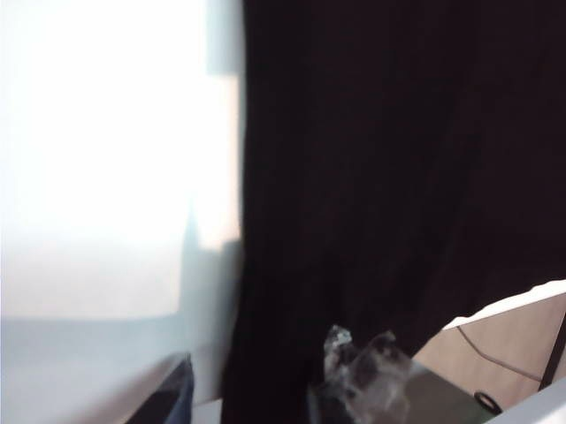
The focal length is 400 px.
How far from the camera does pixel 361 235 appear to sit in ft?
0.42

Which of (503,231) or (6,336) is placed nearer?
(6,336)

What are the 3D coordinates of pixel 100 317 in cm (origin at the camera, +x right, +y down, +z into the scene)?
(-4.4, 2.4, 9.3)

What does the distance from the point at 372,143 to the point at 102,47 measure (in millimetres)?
74

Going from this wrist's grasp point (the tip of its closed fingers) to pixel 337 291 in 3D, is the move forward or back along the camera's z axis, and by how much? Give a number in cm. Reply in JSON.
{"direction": "forward", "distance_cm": 3.3}

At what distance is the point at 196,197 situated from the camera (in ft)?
0.32

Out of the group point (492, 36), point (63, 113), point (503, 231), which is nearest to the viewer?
point (63, 113)

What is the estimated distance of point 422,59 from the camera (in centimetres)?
11.9

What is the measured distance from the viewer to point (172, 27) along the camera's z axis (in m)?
0.08

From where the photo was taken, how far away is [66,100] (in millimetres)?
76

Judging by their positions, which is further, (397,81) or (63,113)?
(397,81)

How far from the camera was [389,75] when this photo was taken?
113 millimetres

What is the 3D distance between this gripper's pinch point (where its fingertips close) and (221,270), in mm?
27

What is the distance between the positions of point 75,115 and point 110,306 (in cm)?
4.4

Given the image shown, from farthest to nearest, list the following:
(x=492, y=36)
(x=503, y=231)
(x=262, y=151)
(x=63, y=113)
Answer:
(x=503, y=231)
(x=492, y=36)
(x=262, y=151)
(x=63, y=113)

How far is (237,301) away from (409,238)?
0.216 ft

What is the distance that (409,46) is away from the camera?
114mm

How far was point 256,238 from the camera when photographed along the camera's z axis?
0.11 meters

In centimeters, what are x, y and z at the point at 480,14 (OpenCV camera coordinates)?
(6.0, -6.2, 12.7)

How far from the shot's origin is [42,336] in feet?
0.29

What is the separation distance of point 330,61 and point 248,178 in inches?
1.40

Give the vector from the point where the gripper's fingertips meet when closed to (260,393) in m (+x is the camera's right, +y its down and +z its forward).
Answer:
(0.000, 0.019, 0.032)

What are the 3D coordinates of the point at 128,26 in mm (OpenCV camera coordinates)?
(-31, -36, 78)

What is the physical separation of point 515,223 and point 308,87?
5.03 inches

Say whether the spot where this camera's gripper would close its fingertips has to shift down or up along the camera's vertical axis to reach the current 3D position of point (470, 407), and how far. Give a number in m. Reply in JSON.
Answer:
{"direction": "down", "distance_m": 0.166}

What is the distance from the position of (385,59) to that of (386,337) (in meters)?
0.10

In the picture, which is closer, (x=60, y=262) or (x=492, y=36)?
(x=60, y=262)
